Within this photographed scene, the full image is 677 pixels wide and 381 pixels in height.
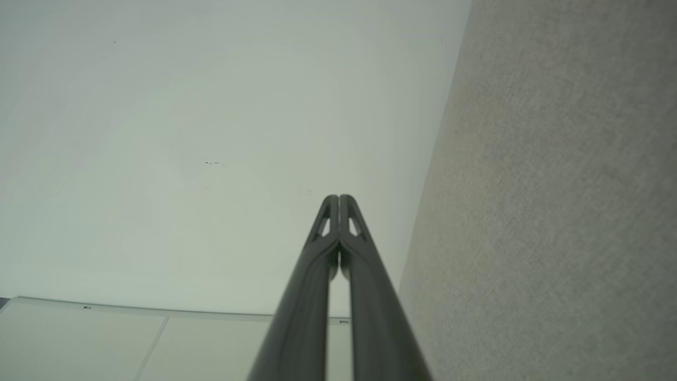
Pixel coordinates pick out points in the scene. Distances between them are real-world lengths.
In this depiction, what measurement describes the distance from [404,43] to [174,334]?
44.56 inches

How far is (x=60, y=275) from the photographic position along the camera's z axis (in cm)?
91.2

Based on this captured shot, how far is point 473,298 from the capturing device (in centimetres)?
25.3

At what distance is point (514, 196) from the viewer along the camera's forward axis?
0.195 meters

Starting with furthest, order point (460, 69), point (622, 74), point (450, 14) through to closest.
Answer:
point (450, 14), point (460, 69), point (622, 74)

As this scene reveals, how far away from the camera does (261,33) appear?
1.618ft

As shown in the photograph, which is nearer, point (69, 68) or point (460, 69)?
point (460, 69)

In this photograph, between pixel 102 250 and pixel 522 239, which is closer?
pixel 522 239

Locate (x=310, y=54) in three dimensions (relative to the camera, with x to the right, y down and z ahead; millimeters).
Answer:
(-54, -263, 509)

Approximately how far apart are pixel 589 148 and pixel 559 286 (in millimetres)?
84

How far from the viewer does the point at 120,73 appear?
0.544 meters

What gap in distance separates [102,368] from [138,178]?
2.082 ft

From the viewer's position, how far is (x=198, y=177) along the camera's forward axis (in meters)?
0.689

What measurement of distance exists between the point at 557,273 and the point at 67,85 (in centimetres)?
90.2

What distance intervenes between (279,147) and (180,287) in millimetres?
751

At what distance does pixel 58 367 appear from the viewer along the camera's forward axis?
760mm

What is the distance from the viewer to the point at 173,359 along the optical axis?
821 mm

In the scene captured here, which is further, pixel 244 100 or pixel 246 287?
pixel 246 287

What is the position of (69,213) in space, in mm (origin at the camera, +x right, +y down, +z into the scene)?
(-852, 83, 783)

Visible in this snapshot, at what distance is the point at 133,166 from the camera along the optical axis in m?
0.678

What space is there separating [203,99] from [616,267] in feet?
2.204

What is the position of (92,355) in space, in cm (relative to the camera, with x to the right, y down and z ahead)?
(-80.5, 55.2, 79.5)

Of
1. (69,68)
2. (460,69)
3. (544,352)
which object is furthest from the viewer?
(69,68)
